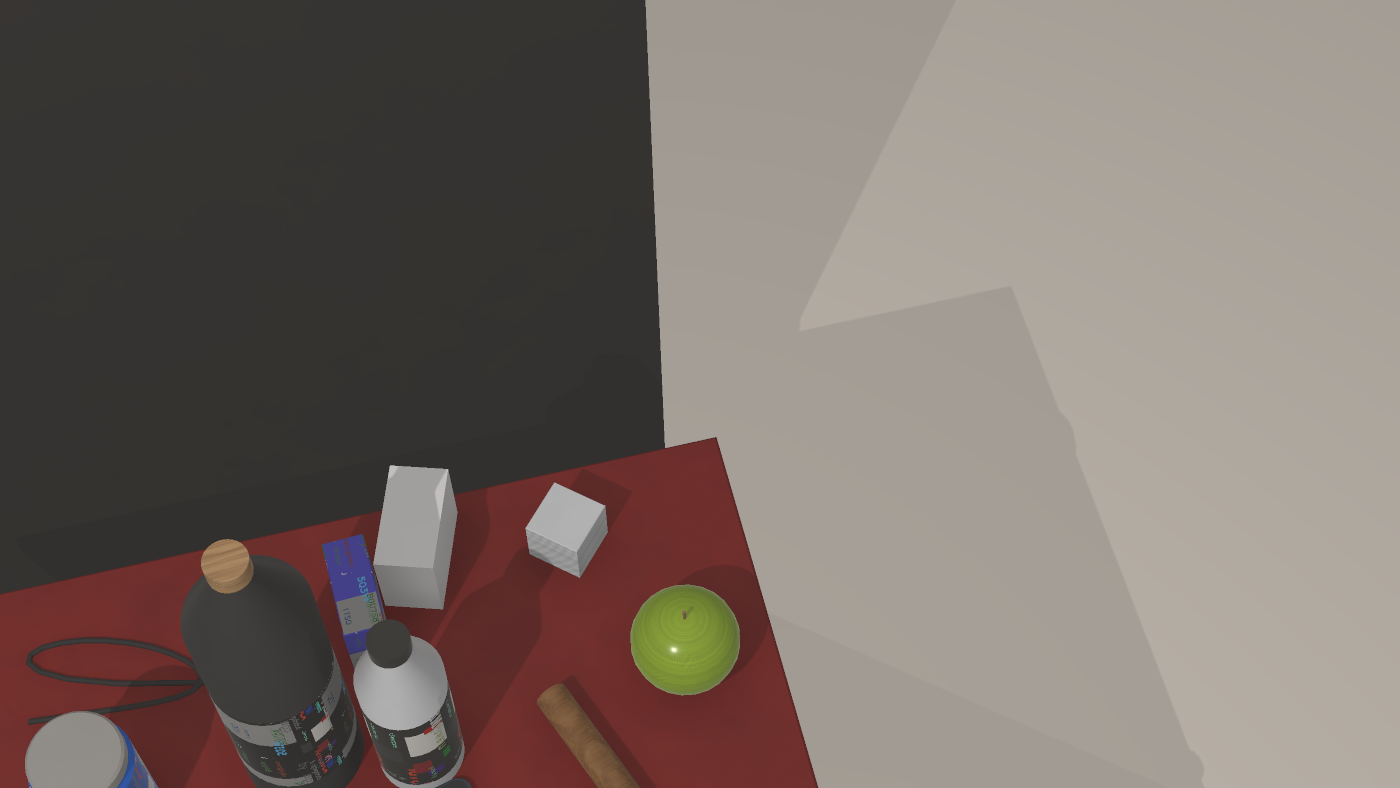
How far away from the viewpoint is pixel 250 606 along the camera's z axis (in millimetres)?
1412

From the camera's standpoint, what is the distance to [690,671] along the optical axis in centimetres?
162.5

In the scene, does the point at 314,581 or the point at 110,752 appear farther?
the point at 314,581

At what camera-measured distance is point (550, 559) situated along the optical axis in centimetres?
172.8

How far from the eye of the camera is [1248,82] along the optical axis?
2980 mm

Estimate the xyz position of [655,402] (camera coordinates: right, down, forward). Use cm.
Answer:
(-4.5, 0.9, 225.0)

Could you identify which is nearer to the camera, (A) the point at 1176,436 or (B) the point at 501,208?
(B) the point at 501,208

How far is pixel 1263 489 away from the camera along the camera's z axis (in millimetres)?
2662

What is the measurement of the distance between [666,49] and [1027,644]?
3.203 feet

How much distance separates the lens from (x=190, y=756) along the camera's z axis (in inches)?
65.20

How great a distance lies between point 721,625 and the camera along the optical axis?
163.4 centimetres

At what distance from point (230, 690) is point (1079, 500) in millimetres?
1419

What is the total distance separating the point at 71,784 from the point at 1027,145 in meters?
1.755

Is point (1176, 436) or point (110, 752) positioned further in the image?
point (1176, 436)

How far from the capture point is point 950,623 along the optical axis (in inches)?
101.38

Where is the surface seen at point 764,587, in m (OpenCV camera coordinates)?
(0.075, 0.225, 2.601)

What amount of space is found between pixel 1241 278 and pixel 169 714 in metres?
1.621
